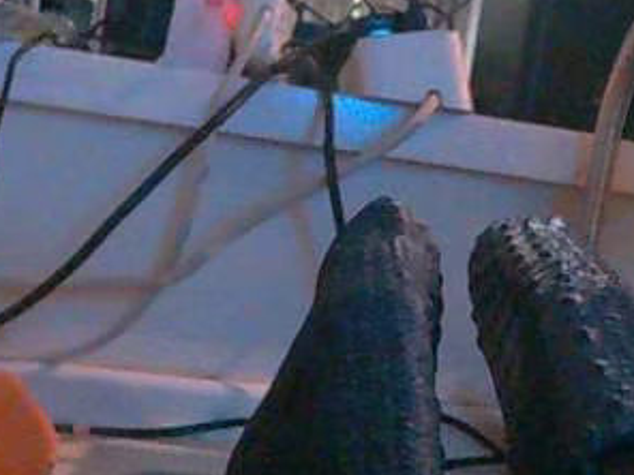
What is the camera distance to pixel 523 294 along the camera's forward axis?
8.2 centimetres

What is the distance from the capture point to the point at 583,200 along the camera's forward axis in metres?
0.544

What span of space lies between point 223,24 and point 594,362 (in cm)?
52.4

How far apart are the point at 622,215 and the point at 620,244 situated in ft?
0.067

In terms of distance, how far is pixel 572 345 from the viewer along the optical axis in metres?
0.071

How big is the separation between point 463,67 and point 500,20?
14.4cm

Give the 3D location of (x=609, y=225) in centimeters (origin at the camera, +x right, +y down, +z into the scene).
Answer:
(19.9, -0.8, 57.3)

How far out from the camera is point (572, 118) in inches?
22.01

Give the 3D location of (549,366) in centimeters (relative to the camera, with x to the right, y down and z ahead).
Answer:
(1.9, 1.1, 7.1)

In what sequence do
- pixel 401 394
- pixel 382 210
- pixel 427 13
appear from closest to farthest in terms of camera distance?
1. pixel 401 394
2. pixel 382 210
3. pixel 427 13

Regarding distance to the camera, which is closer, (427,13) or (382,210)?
(382,210)

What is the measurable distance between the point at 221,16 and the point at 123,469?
0.285 m

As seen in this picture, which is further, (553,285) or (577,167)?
(577,167)

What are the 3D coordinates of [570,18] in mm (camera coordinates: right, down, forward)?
(169, -145, 554)

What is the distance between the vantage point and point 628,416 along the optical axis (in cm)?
6.4

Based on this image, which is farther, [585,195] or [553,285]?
[585,195]

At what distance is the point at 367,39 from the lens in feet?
1.639

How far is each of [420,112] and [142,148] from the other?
0.175 metres

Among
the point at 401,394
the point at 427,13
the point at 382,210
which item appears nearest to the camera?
the point at 401,394

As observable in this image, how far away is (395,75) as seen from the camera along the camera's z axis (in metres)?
0.492

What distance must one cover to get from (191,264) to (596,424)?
496mm

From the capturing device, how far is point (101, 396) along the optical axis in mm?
553

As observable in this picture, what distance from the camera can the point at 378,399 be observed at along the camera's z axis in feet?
0.221
